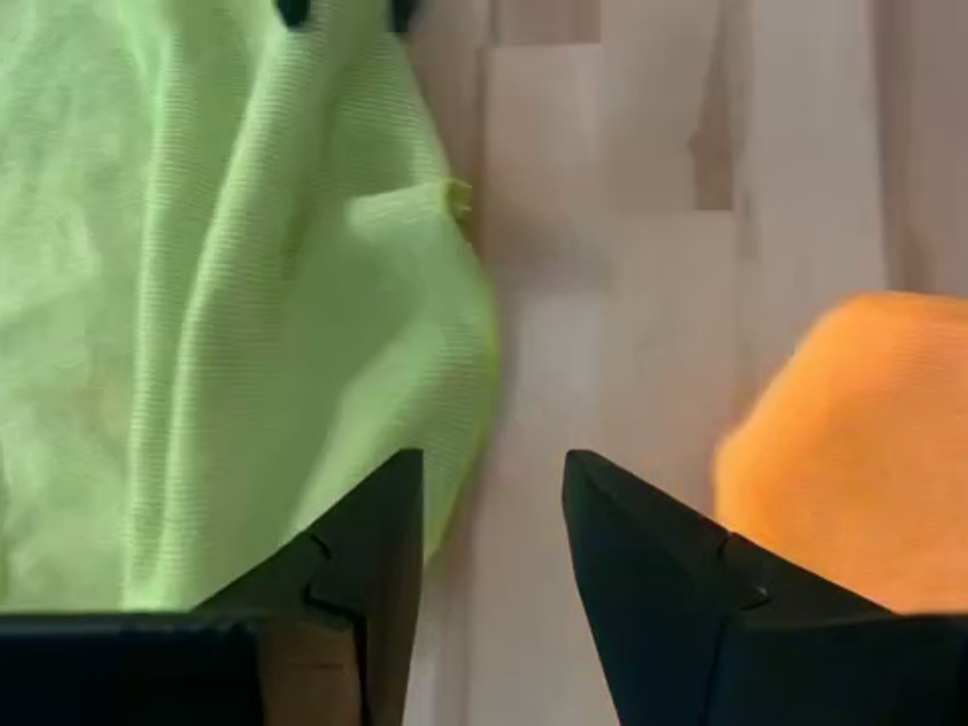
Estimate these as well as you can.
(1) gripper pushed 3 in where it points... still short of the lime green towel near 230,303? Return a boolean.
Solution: true
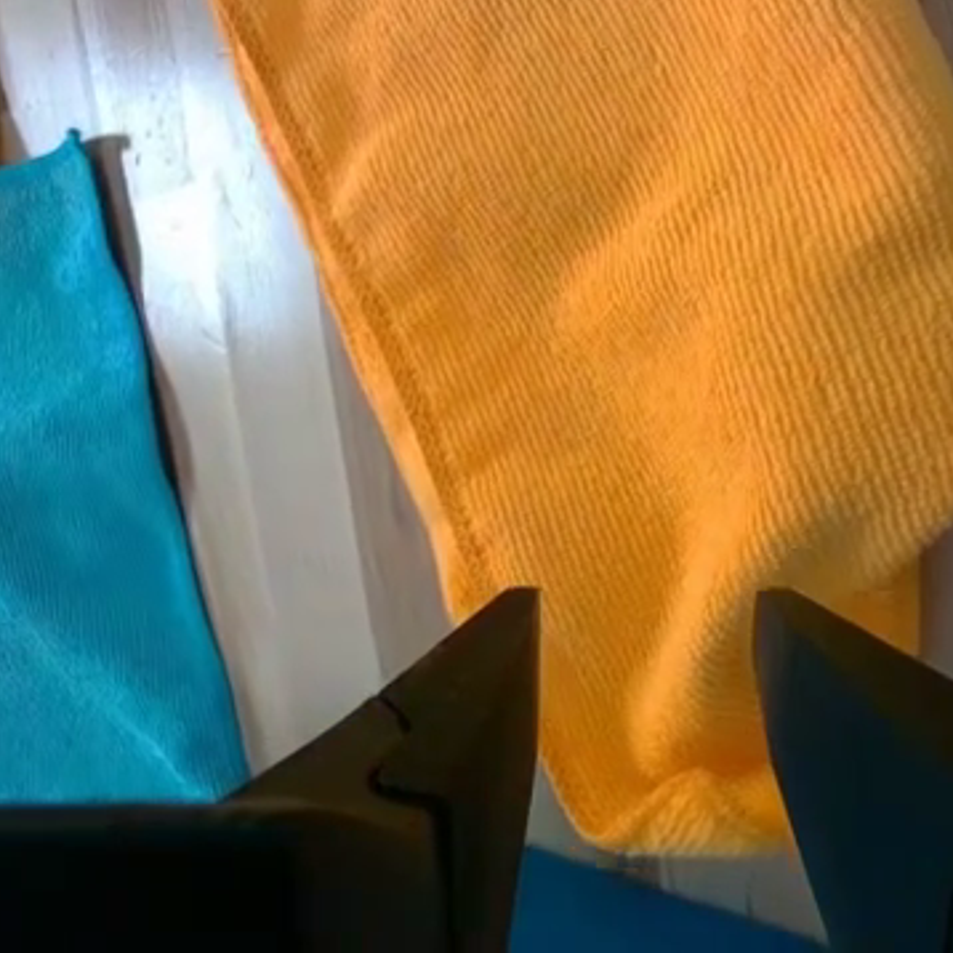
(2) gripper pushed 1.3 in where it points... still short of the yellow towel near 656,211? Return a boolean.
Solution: true
